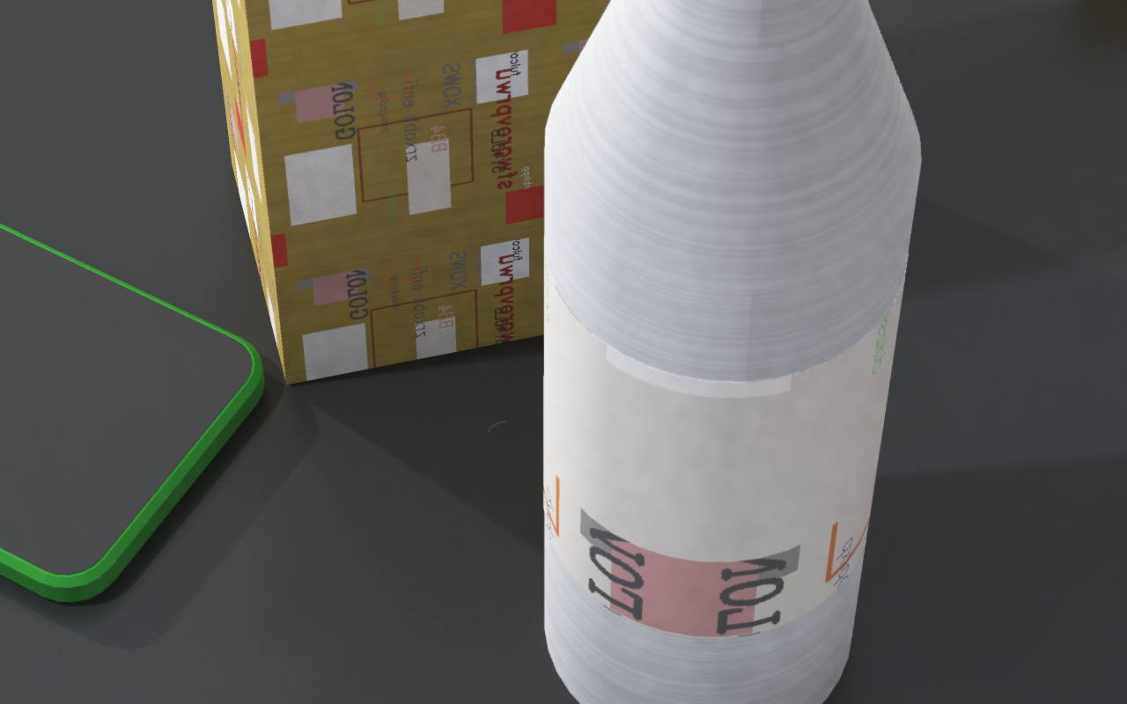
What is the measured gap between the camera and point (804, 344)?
18.90 inches

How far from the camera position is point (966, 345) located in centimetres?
63.6

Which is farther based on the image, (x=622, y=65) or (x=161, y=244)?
(x=161, y=244)

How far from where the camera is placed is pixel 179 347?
624 millimetres

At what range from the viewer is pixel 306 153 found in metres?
0.57

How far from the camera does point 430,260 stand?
0.61 metres

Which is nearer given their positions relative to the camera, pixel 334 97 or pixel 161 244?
pixel 334 97

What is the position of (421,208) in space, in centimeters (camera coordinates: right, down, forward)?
(-2.8, -2.8, 59.5)

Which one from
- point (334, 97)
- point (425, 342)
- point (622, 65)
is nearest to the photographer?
point (622, 65)

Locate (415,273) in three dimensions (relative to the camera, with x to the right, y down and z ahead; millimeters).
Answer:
(-30, -16, 610)

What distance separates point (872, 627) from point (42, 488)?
0.543 ft

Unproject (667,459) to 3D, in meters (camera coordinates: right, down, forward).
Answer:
(0.017, 0.018, 0.503)

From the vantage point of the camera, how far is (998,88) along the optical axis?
0.68m

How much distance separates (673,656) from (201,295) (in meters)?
0.15

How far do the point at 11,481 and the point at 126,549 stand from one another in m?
0.03

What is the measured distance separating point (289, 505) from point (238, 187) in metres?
0.08

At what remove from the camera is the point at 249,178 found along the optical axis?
0.62 metres

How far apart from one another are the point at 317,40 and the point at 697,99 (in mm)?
122

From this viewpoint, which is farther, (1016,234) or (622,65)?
(1016,234)

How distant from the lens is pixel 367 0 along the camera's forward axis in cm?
54.7

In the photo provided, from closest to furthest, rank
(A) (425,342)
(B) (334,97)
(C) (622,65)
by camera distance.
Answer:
1. (C) (622,65)
2. (B) (334,97)
3. (A) (425,342)

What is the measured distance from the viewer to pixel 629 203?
1.524 feet

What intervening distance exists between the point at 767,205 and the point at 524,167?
14.1 centimetres
